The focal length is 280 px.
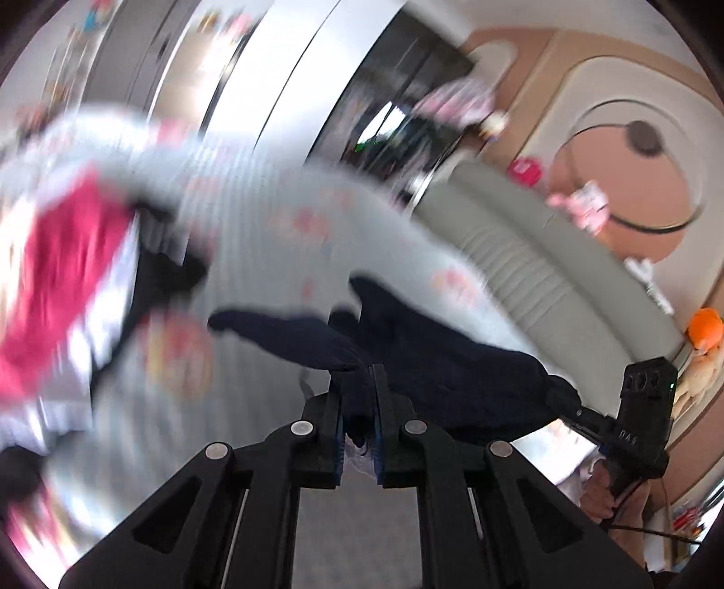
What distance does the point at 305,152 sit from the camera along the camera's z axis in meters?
1.756

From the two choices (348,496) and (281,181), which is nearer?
(348,496)

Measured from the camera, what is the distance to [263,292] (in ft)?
1.594

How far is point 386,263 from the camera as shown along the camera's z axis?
844mm

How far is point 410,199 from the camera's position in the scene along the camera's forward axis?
150.8 cm

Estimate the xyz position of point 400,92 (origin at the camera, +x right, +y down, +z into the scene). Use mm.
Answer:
(329, -1509, 1594)

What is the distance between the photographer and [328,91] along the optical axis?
1.478 meters

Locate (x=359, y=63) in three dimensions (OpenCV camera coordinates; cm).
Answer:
(3.4, -159.0, 137.5)

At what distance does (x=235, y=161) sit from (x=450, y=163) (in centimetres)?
115.1

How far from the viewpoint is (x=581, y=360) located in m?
0.649

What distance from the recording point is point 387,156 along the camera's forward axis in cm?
194.8

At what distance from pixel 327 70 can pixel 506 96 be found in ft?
3.799

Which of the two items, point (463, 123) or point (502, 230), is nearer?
point (502, 230)

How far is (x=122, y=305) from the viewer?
24.4 centimetres

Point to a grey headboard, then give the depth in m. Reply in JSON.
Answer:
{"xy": [543, 272], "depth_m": 0.852}

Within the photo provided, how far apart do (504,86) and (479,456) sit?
204.7 centimetres

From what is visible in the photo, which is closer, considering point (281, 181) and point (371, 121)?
point (281, 181)

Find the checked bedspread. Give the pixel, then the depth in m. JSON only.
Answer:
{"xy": [272, 227], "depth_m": 0.683}

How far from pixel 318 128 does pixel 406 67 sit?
814 mm
